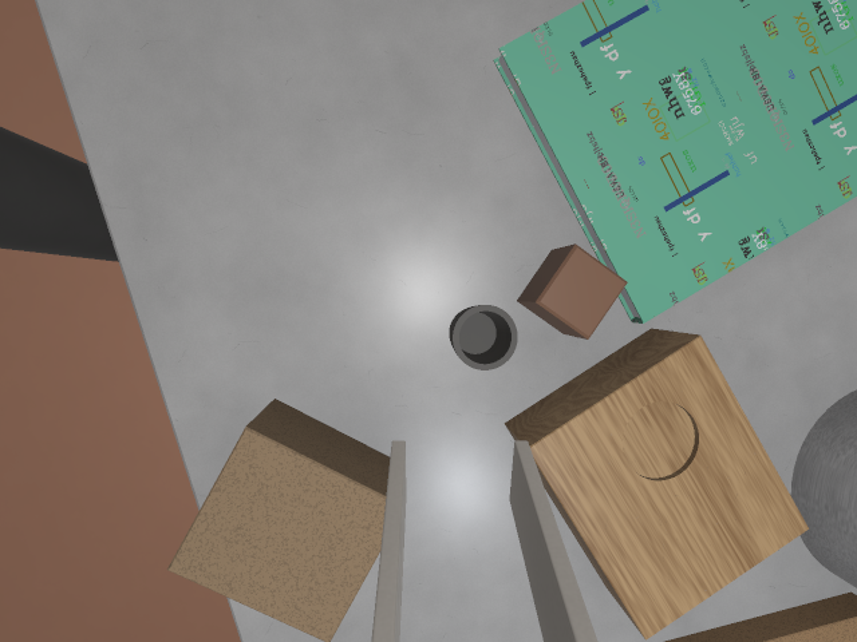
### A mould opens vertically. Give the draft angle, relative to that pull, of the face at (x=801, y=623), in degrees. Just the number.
1

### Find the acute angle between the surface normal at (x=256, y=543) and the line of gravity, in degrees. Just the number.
0

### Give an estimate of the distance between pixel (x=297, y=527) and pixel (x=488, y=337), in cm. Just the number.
13

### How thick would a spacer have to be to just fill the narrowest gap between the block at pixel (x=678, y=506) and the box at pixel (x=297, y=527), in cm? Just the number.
6

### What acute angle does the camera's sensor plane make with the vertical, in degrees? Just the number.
84

